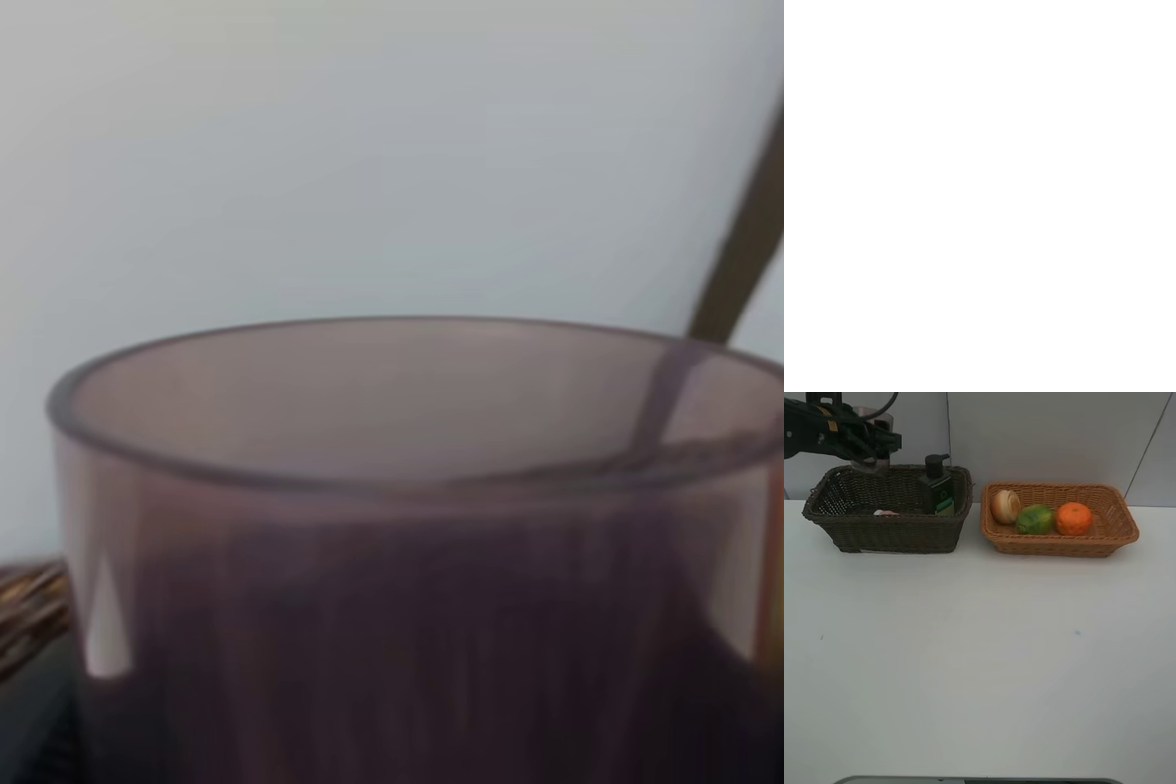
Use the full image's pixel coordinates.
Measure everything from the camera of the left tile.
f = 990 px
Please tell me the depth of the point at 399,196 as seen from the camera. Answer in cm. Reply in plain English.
Seen from the camera, the point at 399,196 lies at a depth of 37.2cm.
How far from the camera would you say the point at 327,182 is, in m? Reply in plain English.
The point at 327,182 appears at a camera distance of 0.353m.
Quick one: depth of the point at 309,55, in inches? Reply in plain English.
From the viewpoint of this photo, the point at 309,55 is 12.6in away.
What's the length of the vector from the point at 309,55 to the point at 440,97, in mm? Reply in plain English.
The Euclidean distance from the point at 309,55 to the point at 440,97 measures 55mm.
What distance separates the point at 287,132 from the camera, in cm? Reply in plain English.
In this image, the depth of the point at 287,132 is roughly 33.4cm.
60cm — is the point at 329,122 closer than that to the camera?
Yes
